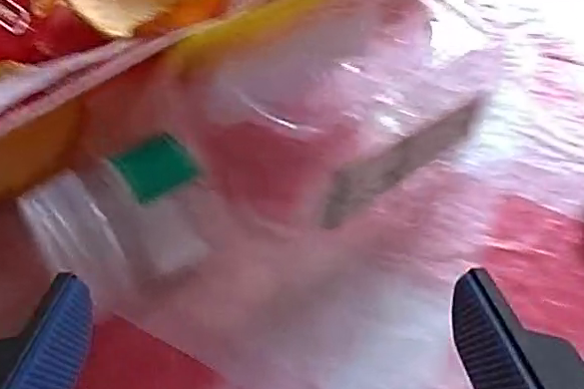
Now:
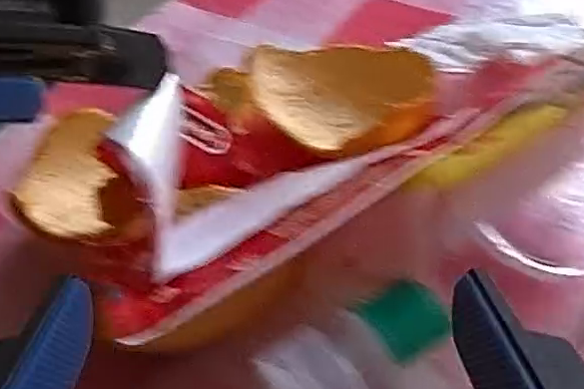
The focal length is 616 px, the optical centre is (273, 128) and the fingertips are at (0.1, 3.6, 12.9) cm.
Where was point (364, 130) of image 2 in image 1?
[153, 16]
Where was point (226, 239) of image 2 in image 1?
[6, 98]
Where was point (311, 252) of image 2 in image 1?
[79, 109]
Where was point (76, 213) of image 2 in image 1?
out of view
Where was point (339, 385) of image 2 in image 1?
[88, 224]
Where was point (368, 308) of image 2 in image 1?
[125, 158]
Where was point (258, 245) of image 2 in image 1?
[31, 101]
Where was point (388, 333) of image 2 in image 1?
[135, 178]
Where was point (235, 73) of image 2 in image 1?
out of view
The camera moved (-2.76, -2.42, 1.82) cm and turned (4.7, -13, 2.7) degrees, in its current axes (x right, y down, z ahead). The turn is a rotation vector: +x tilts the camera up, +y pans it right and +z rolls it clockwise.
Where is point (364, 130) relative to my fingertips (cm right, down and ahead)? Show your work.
Match in image 1: (153, 16)
Lens distortion: small
Without the rotation = (153, 16) rotated by (-4.7, 13, -2.7) degrees = (291, 72)
Disparity in x = 291 - 364 = -73 px
Pixels from centre = 291 - 273 = 18 px
Depth = (focal length × move right - pixels from centre × move ahead) / disparity = (616 × (-2.76) - 18 × 1.82) / (-73) = (-1700.16 - 32.76) / (-73) = -1732.92 / (-73) = 23.7 cm
Right of the camera = (x - centre x) × depth / focal length = (364 - 273) × 23.7 / 616 = 3.5 cm
Down from the camera = (y - centre y) × depth / focal length = (130 - 128) × 23.7 / 616 = 0.1 cm
From the fingertips = (right, down, depth) - fingertips = (3.5, 0.1, 23.7) - (0.1, 3.6, 12.9) = (3.4, -3.5, 10.8) cm
Between the fingers? no
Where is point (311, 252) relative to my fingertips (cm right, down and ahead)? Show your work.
Match in image 1: (79, 109)
Lens distortion: small
Without the rotation = (79, 109) rotated by (-4.7, 13, -2.7) degrees = (225, 165)
Disparity in y = 165 - 252 = -87 px
Pixels from centre = 165 - 128 = 37 px
Depth = (focal length × move down - pixels from centre × move ahead) / disparity = (616 × (-2.42) - 37 × 1.82) / (-87) = (-1490.72 - 67.34) / (-87) = -1558.06 / (-87) = 17.9 cm
Right of the camera = (x - centre x) × depth / focal length = (311 - 273) × 17.9 / 616 = 1.1 cm
Down from the camera = (y - centre y) × depth / focal length = (252 - 128) × 17.9 / 616 = 3.6 cm
From the fingertips = (right, down, depth) - fingertips = (1.1, 3.6, 17.9) - (0.1, 3.6, 12.9) = (1.0, 0.0, 5.0) cm
Between the fingers? no
